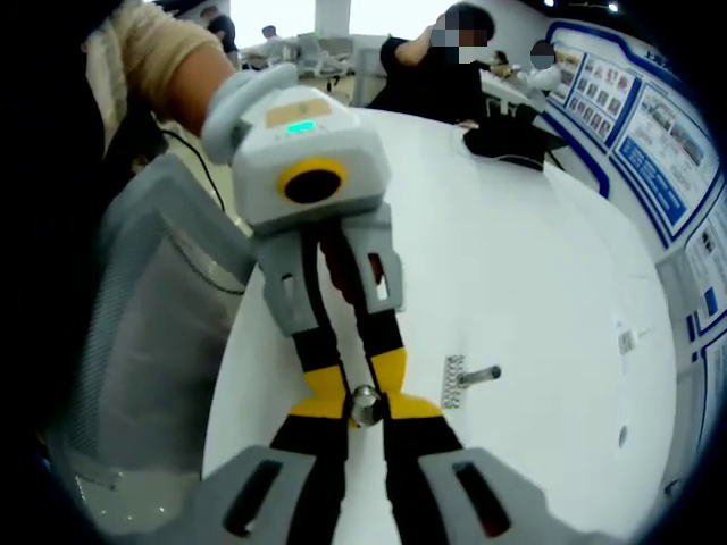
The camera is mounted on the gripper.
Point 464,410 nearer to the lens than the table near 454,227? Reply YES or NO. YES
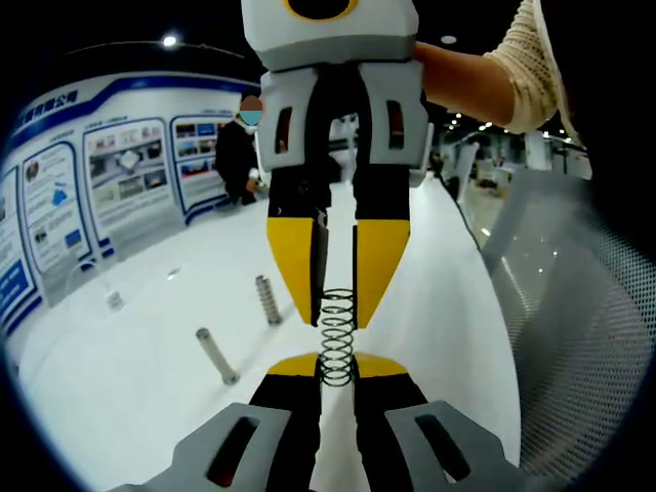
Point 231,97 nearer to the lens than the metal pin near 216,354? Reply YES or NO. NO
